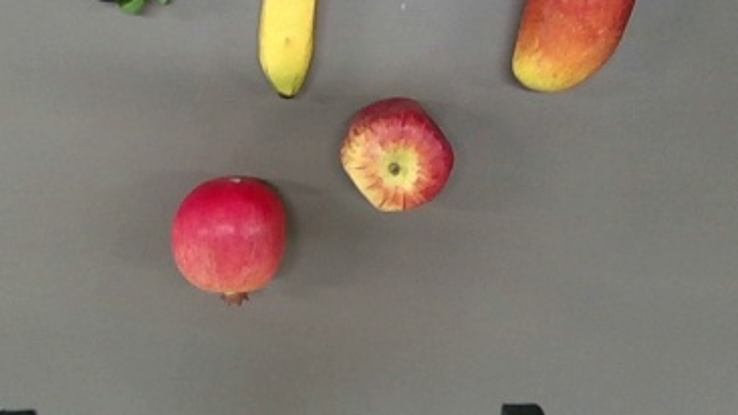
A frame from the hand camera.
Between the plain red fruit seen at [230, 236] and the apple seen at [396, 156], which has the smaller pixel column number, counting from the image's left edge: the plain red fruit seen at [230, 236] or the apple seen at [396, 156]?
the plain red fruit
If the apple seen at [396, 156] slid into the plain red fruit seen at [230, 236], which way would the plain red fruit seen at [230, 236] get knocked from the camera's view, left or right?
left
